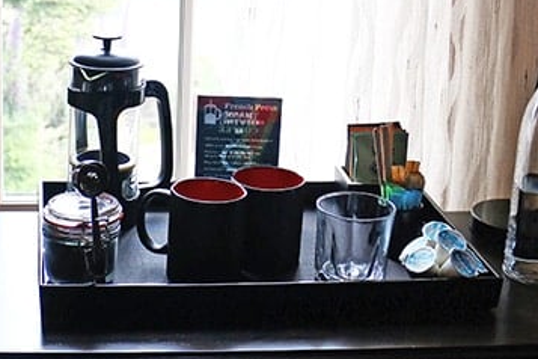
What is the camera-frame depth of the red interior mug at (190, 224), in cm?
136.8
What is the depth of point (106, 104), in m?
1.519
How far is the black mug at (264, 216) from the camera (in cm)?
139.8
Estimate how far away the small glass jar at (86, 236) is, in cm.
136.7
